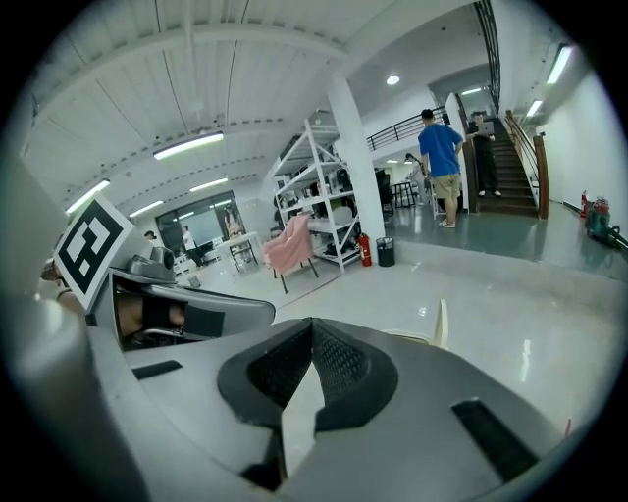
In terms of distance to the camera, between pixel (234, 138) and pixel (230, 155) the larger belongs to pixel (230, 155).
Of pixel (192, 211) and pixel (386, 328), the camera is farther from pixel (192, 211).
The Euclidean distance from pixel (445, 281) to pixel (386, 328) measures 0.8 m.
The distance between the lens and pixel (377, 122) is 5.9 m.
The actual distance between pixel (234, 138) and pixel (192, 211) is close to 3.7 m.
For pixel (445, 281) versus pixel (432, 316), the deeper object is pixel (445, 281).
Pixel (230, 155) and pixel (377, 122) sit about 7.2 m from each other.
